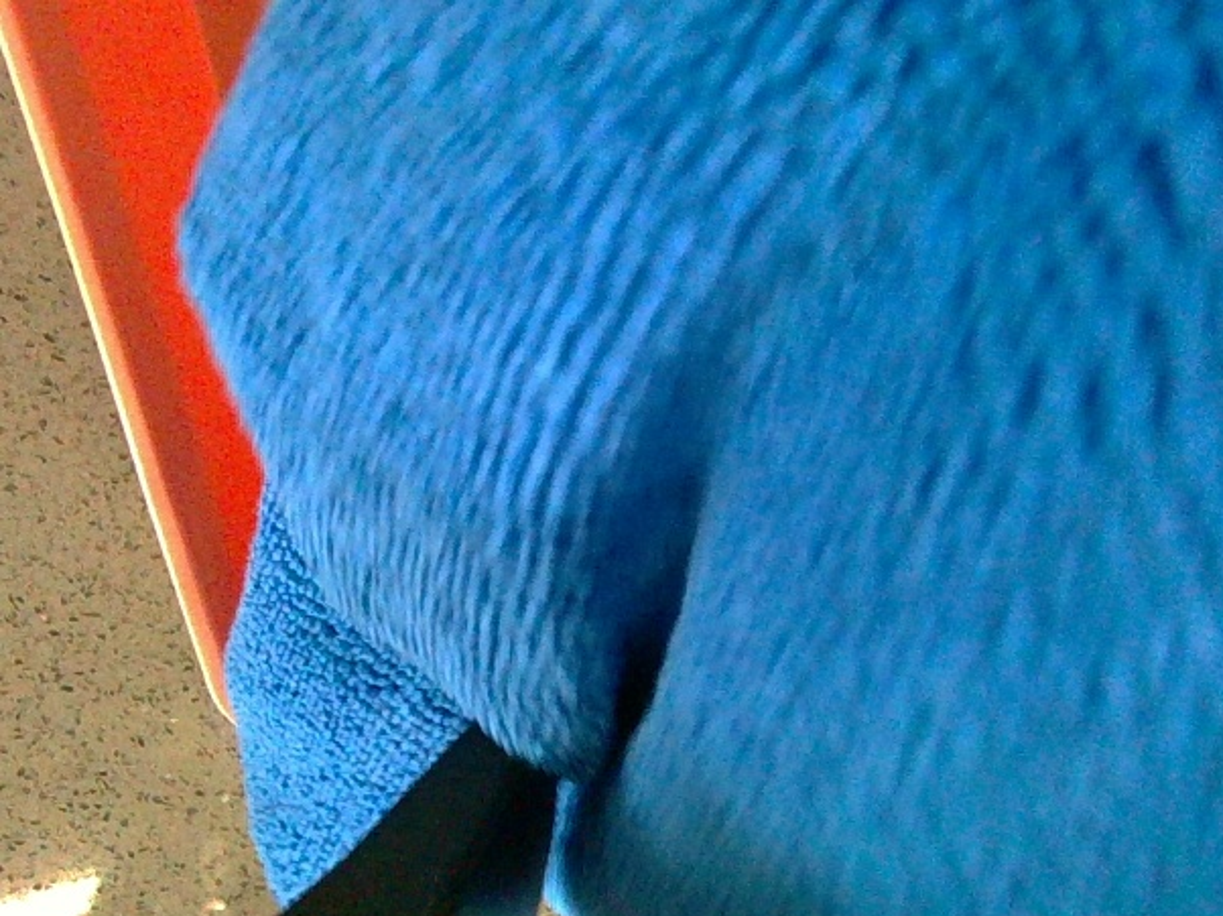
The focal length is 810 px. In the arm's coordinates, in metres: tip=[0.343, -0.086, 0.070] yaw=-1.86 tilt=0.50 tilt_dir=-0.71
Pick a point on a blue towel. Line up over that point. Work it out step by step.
Blue towel: pixel (630, 506)
Spot straight below the gripper: (714, 678)
Gap right in the picture ~ -0.018 m
Gap up in the picture ~ 0.024 m
Picture right, in the arm's axes = (cos(yaw), sin(yaw)) = (cos(-1.86), sin(-1.86)) = (-0.285, -0.958)
Picture up, in the arm's axes = (-sin(yaw), cos(yaw)) = (0.958, -0.285)
Move = gap right * picture right + gap up * picture up = -0.018 * (-0.285, -0.958) + 0.024 * (0.958, -0.285) = (0.028, 0.010) m
New position = tip + move = (0.343, -0.086) + (0.028, 0.010) = (0.371, -0.076) m
Length of the move = sqrt(0.028**2 + 0.010**2) = 0.030 m
Lined up before moving (within 0.02 m)? 0.030 >= 0.02, so no
